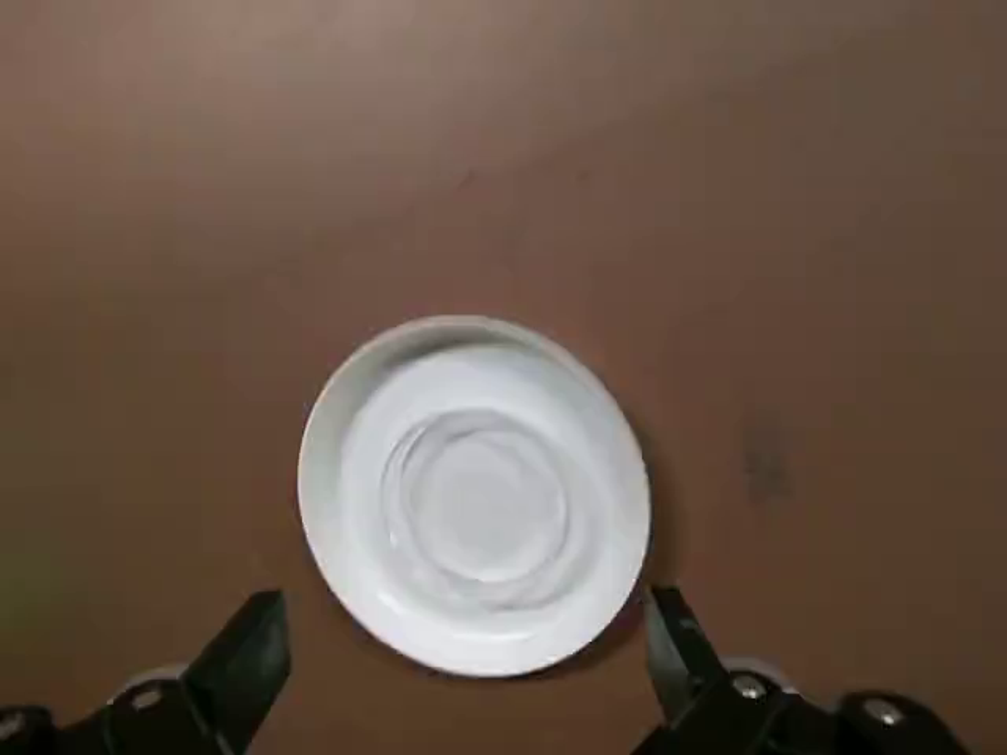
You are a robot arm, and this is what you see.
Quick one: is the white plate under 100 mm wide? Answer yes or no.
no
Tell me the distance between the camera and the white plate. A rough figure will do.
322 mm
